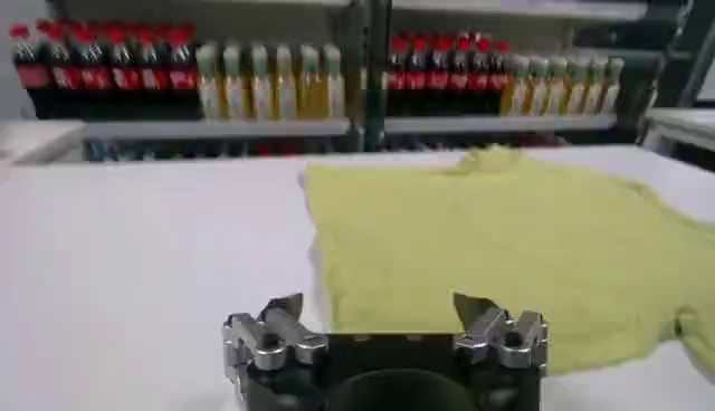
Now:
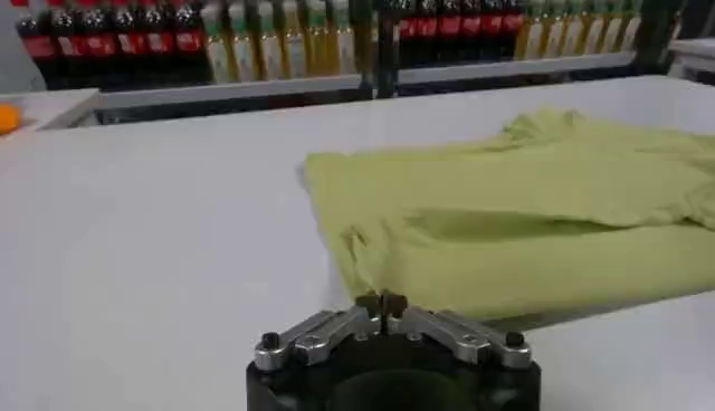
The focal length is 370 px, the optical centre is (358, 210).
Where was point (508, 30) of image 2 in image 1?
[494, 88]
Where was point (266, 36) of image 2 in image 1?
[258, 79]
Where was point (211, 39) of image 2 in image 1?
[204, 79]
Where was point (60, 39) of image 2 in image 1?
[55, 70]
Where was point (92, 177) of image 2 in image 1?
[49, 222]
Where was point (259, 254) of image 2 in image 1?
[199, 325]
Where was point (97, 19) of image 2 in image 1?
[94, 54]
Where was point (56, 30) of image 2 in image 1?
[52, 62]
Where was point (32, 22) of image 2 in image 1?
[29, 53]
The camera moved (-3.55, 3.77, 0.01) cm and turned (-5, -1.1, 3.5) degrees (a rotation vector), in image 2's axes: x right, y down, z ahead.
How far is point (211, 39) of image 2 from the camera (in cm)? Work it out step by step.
Match in image 1: (204, 79)
Lens distortion: small
Without the rotation = (204, 79) rotated by (5, 1.1, -3.5) degrees = (198, 53)
Parallax in y = 53 - 39 = 14 px
Pixels from centre = 53 - 210 = -157 px
Depth = (focal length · move down - pixels from centre · move ahead) / parallax = (370 · 3.77 - (-157) · 0.01) / 14 = (1394.9 - (-1.57)) / 14 = 1396.47 / 14 = 99.7 cm
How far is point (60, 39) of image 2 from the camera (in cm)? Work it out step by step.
Match in image 1: (55, 70)
Lens distortion: small
Without the rotation = (55, 70) rotated by (5, 1.1, -3.5) degrees = (47, 54)
Parallax in y = 54 - 39 = 15 px
Pixels from centre = 54 - 210 = -156 px
Depth = (focal length · move down - pixels from centre · move ahead) / parallax = (370 · 3.77 - (-156) · 0.01) / 15 = (1394.9 - (-1.56)) / 15 = 1396.46 / 15 = 93.1 cm
